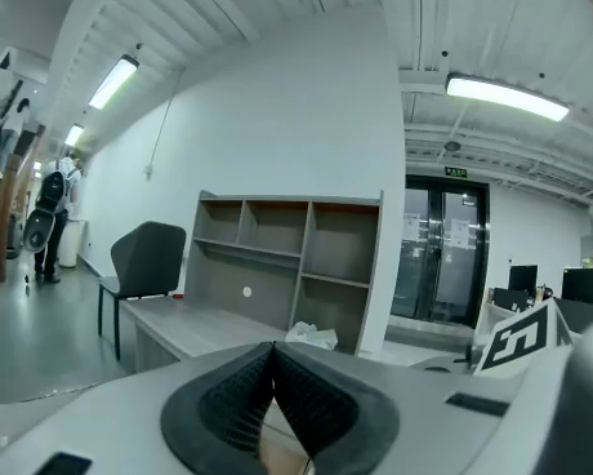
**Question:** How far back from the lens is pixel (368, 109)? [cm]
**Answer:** About 82.7 cm.

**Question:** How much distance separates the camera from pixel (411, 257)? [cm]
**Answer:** About 307.6 cm.

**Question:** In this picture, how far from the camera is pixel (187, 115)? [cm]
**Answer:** About 132.9 cm.

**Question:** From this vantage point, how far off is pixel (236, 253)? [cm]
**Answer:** About 96.5 cm.

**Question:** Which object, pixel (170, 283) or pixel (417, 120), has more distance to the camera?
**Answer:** Pixel (417, 120).

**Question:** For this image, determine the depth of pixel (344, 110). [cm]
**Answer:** About 86.4 cm.

